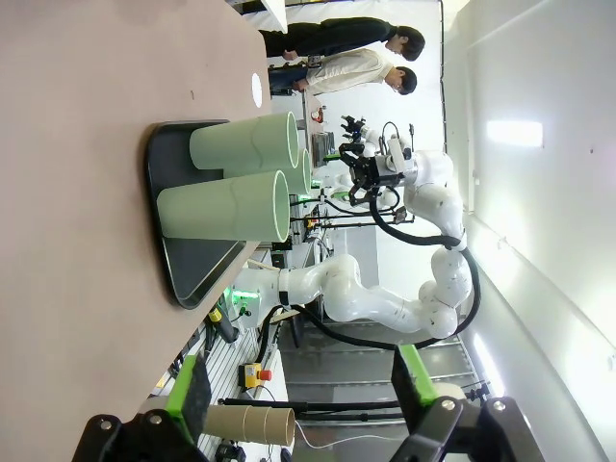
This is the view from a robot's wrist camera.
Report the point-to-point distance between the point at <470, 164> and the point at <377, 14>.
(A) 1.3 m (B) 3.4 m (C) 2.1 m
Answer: C
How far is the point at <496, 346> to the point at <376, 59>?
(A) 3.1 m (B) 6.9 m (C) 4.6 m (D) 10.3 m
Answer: A
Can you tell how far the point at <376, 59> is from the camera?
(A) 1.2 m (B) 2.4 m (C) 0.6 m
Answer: B
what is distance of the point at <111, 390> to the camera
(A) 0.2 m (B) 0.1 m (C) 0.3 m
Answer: C
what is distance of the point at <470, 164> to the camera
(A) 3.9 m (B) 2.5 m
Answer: A
